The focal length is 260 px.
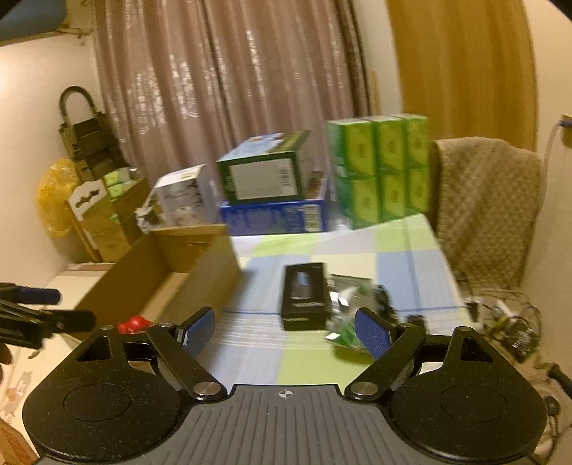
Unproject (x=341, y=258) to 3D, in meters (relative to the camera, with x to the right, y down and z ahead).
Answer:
(0.122, 0.023, 0.575)

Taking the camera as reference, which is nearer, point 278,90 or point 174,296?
point 174,296

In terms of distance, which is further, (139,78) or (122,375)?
(139,78)

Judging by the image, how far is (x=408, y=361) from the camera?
0.068 metres

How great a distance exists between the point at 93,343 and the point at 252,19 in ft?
5.697

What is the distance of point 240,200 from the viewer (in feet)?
2.194

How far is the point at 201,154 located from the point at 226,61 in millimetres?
657

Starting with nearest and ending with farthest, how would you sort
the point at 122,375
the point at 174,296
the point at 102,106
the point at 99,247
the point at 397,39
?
the point at 122,375, the point at 174,296, the point at 397,39, the point at 99,247, the point at 102,106

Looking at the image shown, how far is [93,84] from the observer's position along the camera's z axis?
144.2 centimetres

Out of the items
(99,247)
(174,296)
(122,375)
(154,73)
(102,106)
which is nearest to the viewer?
(122,375)

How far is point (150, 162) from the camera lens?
5.788ft

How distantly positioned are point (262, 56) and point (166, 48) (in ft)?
2.276

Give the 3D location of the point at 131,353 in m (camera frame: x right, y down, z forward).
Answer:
(-0.053, 0.037, 0.076)

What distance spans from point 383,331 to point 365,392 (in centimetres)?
4.2

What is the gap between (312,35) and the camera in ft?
3.765

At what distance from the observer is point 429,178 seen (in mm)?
618

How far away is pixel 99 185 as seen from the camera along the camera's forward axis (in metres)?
1.424

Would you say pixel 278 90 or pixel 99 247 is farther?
pixel 278 90

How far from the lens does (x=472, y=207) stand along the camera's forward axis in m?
0.649

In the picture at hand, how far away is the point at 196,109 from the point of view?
151.1 centimetres

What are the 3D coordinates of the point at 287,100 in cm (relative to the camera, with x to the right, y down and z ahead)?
(1.3, -88.1, 143.6)

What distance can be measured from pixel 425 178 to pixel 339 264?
13.35 inches

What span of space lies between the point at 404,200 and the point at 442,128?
26.0cm
